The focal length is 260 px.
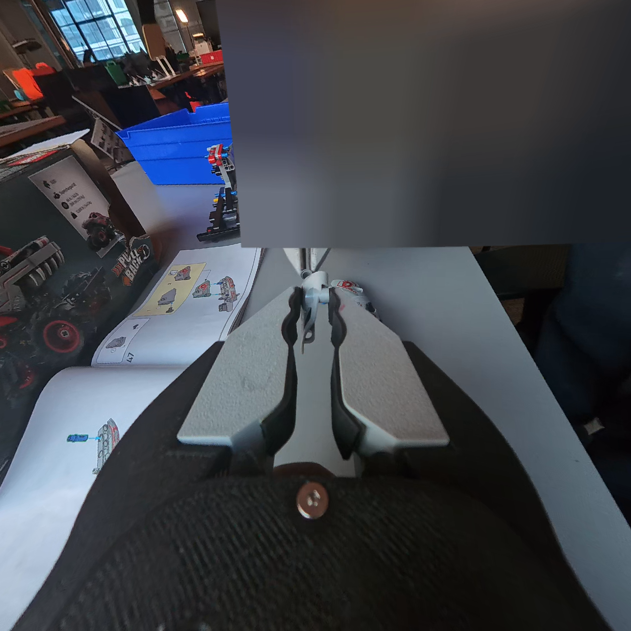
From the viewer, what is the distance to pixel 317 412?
0.187 m

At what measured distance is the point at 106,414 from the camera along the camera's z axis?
184 millimetres

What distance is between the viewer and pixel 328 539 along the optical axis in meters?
0.045

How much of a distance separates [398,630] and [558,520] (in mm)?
156

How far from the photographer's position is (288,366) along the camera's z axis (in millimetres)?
84

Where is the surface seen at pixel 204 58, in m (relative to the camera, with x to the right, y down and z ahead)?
(-1.646, -3.824, 3.941)

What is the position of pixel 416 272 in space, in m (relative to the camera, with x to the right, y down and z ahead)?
(0.104, -0.044, 0.271)

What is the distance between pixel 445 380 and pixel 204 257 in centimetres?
33.9

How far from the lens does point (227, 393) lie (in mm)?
76

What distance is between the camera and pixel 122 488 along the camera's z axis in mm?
55

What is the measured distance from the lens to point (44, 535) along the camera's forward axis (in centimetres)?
15.4

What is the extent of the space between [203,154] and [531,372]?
57.3 centimetres

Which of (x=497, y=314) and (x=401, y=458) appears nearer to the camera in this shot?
(x=401, y=458)

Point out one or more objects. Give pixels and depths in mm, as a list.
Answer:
- open instruction booklet [191, 300]: 290 mm
- white table [444, 341]: 211 mm
- blue bin [181, 150]: 493 mm
- Lego box [51, 273]: 217 mm

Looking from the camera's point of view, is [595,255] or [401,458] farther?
[595,255]

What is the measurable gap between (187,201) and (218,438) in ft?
1.768

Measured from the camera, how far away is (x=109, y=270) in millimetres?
272

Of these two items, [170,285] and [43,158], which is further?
[170,285]
